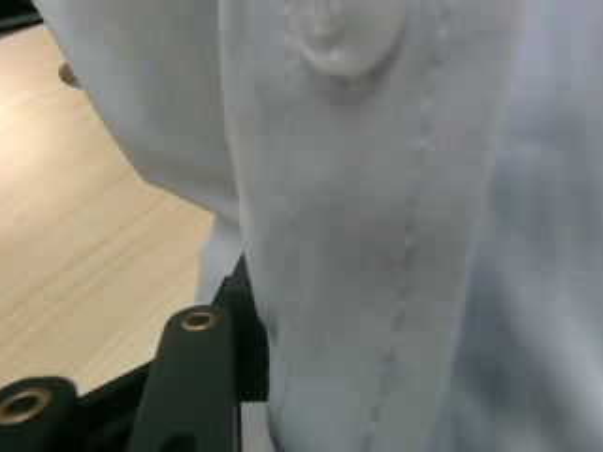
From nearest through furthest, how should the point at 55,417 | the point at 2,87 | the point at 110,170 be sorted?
the point at 55,417 < the point at 110,170 < the point at 2,87

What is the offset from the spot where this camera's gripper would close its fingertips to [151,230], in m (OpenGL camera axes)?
(-0.117, 0.003, -0.170)

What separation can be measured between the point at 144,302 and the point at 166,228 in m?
0.056

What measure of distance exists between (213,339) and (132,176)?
0.266 meters

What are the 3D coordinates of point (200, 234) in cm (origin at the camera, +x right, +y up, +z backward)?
(-6.9, -0.6, -28.7)

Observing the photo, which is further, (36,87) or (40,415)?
(36,87)

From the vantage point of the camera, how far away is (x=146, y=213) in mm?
288

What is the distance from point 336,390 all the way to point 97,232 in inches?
9.91

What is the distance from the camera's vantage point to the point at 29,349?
225 mm

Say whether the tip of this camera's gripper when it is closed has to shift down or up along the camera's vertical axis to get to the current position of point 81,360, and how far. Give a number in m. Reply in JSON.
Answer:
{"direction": "down", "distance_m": 0.067}

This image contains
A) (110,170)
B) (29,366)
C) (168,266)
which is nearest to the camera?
(29,366)

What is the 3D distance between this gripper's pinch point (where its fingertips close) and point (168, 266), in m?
0.187

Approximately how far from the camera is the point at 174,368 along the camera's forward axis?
0.209 feet

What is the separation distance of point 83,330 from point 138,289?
3.6 cm

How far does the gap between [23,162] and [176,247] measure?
0.129 metres

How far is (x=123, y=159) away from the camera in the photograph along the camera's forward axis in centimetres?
31.4

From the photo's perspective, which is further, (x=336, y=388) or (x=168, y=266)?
(x=168, y=266)

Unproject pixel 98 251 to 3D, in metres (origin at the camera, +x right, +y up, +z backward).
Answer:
(-0.129, -0.016, -0.266)

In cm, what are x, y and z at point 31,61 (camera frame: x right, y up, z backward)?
(-23.3, 14.3, -36.1)

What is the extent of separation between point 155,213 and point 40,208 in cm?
7.2

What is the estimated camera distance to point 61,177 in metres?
0.294

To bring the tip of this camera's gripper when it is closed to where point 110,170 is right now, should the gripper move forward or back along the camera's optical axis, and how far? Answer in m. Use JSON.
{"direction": "forward", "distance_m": 0.194}

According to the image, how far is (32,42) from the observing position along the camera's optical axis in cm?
37.6

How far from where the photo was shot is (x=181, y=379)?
61 millimetres

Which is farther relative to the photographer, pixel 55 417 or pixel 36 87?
pixel 36 87

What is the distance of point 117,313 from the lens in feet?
0.801

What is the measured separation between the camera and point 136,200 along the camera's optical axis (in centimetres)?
29.4
